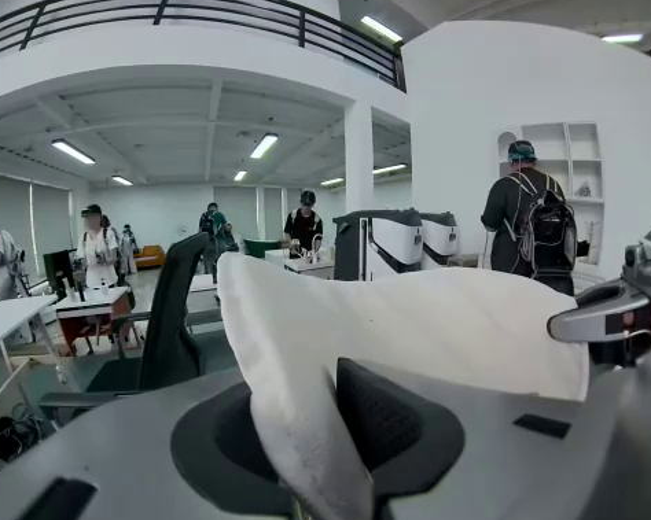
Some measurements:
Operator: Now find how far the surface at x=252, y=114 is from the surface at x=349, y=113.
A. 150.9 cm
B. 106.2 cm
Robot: A. 150.9 cm
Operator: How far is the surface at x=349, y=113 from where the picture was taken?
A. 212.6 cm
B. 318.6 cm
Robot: A. 212.6 cm
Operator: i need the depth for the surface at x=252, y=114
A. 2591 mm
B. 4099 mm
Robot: A. 2591 mm
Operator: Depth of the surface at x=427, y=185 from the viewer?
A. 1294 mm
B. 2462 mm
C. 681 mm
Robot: B. 2462 mm
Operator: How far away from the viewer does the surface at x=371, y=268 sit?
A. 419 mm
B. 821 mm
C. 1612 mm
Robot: C. 1612 mm
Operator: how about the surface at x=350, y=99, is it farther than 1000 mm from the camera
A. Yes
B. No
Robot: A. Yes
